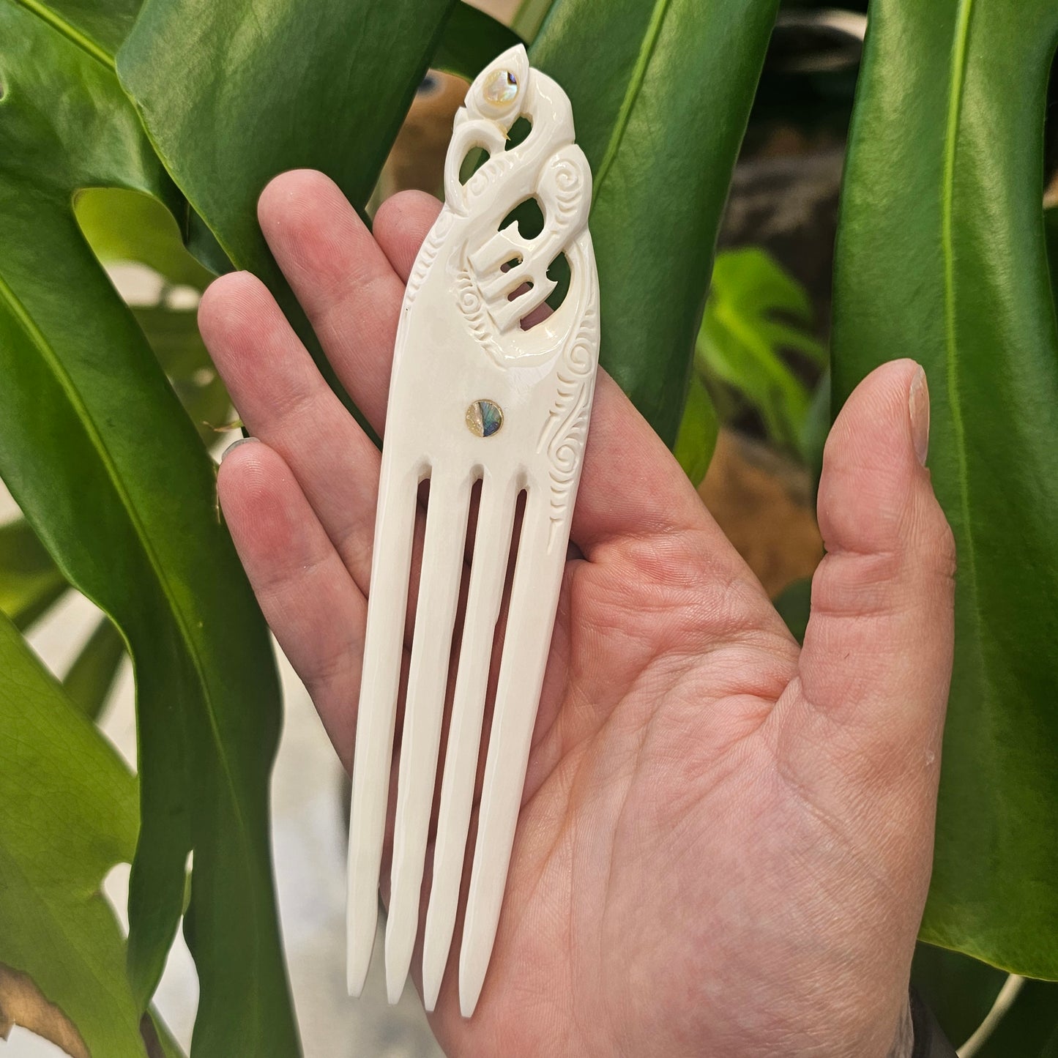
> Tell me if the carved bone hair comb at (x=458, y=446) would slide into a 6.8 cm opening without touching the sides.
Yes
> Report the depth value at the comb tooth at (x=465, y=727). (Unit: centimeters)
21.9 cm
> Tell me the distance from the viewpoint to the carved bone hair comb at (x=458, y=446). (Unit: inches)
8.7 in
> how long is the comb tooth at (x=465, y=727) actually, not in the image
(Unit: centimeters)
8.5 cm
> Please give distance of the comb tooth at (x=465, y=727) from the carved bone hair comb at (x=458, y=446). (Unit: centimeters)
4.6 cm
